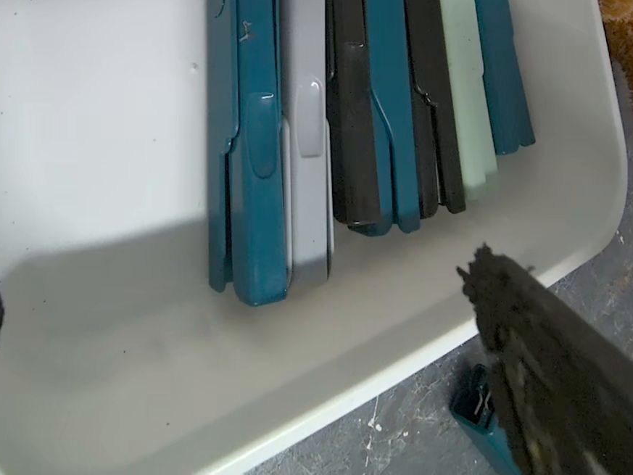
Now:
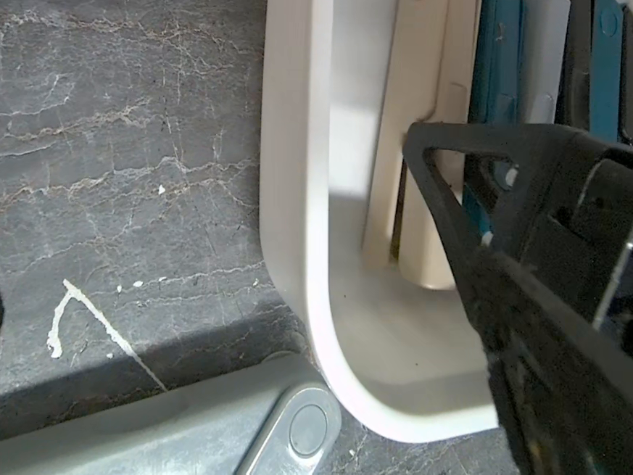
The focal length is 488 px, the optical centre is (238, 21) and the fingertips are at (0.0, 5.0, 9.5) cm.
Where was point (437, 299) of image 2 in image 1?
[270, 307]
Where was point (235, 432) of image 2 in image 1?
out of view
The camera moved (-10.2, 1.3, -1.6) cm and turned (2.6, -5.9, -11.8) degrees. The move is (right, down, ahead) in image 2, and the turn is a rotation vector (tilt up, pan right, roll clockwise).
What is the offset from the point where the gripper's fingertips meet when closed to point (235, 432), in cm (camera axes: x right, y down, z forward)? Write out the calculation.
Match in image 1: out of view, so can't triangulate
Estimated depth: about 18.9 cm
Right of the camera: about -0.1 cm
Down from the camera: about 15.0 cm
From the fingertips = (right, down, depth) - fingertips = (-0.1, 15.0, 18.9) - (0.0, 5.0, 9.5) = (-0.1, 10.0, 9.4) cm
Between the fingers? no
